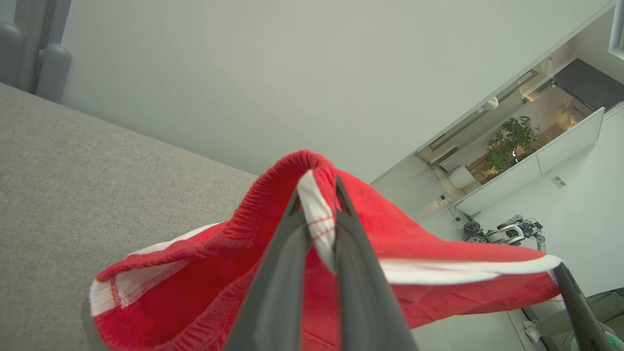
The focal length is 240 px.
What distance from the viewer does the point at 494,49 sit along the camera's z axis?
61.8 cm

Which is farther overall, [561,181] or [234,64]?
[561,181]

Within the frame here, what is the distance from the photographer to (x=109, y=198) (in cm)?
20.3

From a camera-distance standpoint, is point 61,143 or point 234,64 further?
point 234,64

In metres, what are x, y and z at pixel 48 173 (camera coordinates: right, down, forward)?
(-0.214, 0.004, 0.183)

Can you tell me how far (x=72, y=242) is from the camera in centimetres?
16.4

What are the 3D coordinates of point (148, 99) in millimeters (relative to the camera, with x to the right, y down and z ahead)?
(-360, -153, 516)

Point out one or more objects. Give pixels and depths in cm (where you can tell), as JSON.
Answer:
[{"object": "garment", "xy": [414, 243]}, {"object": "cushion", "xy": [97, 171], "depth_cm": 21.1}]

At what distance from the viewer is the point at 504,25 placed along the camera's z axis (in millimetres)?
569

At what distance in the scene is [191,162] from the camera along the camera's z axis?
304mm

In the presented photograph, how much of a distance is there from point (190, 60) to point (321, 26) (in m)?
0.275

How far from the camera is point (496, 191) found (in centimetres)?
319.3

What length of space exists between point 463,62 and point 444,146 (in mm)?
3815

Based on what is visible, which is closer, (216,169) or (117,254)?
(117,254)

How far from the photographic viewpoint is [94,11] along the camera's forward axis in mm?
381

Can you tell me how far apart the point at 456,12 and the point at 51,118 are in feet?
2.366

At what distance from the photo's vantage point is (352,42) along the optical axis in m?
0.525

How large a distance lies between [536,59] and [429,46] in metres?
0.380
